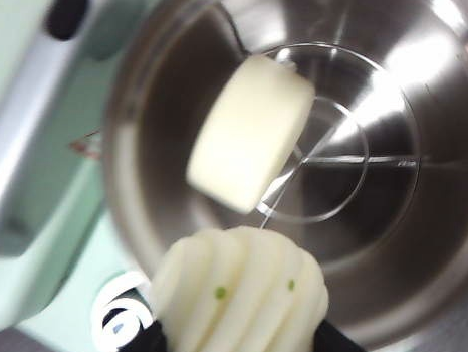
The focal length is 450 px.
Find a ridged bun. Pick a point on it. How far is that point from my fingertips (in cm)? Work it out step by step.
Where the fingertips would meet: pixel (240, 329), depth ≈ 12.3 cm
Ridged bun: pixel (239, 328), depth ≈ 10.9 cm
Ahead = object depth - fingertip depth = 10.9 - 12.3 = -1.4 cm
Right of the fingertips ≈ 0.0 cm
Down from the fingertips ≈ -0.4 cm
Straight-line distance = √(ahead² + right² + down²) = √((-1.4)² + 0.0² + (-0.4)²) = 1.5 cm
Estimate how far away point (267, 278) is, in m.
0.114
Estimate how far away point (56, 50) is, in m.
0.188
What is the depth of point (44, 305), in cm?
26.7
